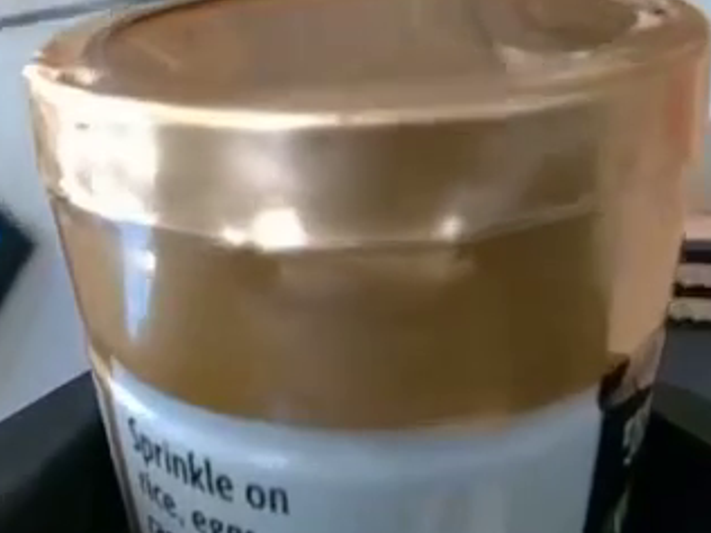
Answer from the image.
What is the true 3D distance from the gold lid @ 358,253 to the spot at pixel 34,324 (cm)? Around 219.7 centimeters, point to point.
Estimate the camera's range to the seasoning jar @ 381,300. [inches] That's 2.3 inches.
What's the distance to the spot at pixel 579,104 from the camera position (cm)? Looks like 5.6 centimeters.
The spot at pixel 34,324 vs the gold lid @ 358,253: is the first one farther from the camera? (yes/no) yes
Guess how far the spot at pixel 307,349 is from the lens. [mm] Close to 60 millimeters.
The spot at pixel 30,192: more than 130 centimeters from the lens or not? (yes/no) yes
